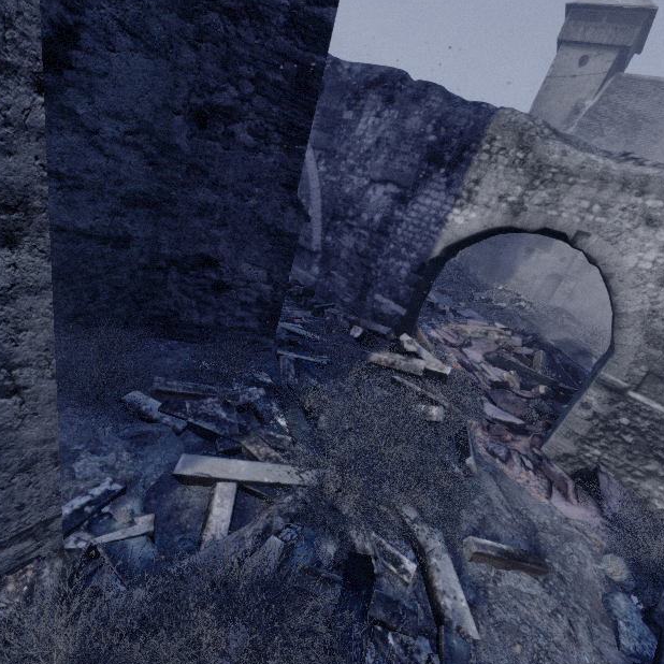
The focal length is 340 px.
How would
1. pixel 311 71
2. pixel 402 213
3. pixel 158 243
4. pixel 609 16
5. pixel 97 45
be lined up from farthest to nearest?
pixel 609 16 → pixel 402 213 → pixel 158 243 → pixel 311 71 → pixel 97 45

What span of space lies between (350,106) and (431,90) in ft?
5.10

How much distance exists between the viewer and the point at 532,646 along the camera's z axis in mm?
2693

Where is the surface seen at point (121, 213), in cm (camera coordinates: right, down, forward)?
(-232, -131, 380)

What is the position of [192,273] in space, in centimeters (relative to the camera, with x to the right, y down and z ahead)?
(-184, -77, 455)

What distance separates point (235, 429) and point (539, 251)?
72.9ft

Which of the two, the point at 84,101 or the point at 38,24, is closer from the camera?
the point at 38,24

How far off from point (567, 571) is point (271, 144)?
18.3 feet

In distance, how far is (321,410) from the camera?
406cm

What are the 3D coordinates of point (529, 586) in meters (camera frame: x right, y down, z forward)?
(1.79, 2.31, 3.11)

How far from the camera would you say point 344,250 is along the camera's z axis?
6.99 m

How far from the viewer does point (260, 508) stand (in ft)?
9.70

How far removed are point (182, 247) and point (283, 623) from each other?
399 cm

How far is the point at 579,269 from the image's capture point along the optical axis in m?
18.5

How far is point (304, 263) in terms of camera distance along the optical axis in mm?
7673

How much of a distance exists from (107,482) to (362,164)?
6153mm

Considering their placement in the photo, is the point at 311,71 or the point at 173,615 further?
the point at 311,71

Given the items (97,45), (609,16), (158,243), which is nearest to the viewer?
(97,45)

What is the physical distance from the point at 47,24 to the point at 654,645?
7.25 meters

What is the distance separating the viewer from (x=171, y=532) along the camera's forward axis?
2572 millimetres

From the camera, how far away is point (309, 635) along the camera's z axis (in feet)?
6.56

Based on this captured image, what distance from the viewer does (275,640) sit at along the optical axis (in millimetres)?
1831

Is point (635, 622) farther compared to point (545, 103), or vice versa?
point (545, 103)
